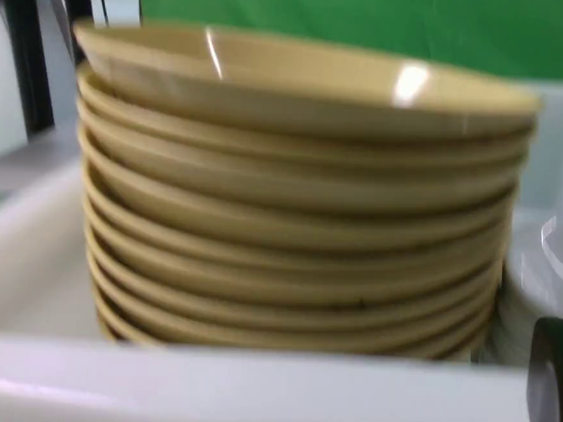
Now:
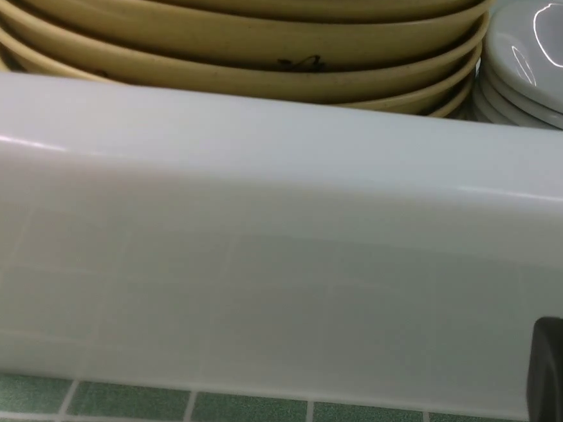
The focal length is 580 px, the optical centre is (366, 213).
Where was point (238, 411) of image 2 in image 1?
out of view
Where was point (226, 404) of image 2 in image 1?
out of view
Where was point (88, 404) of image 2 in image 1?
out of view
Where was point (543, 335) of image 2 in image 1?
on the gripper
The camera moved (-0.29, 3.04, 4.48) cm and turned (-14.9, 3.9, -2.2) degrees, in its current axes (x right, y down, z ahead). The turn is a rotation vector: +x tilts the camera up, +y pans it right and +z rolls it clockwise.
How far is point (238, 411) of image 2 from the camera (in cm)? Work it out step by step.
In image 1: out of view, so can't triangulate
Depth ≈ 22.5 cm
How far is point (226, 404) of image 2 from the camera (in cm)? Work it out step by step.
In image 1: out of view, so can't triangulate
Depth ≈ 22.6 cm
